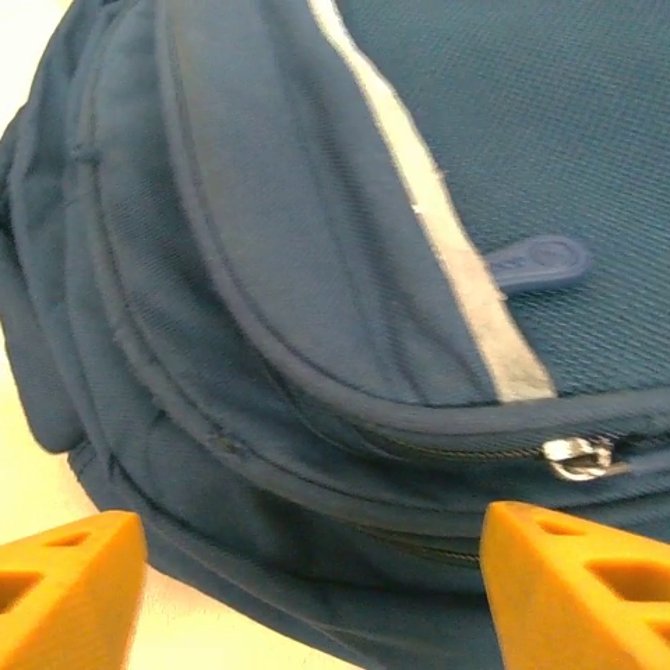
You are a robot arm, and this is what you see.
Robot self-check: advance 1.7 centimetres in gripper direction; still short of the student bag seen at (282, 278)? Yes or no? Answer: Yes
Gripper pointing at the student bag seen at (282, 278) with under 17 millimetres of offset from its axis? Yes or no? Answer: No
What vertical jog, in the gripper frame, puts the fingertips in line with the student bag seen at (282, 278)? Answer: Up 3.2 centimetres
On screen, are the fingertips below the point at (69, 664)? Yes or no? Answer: No
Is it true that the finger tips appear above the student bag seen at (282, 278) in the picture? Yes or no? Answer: No
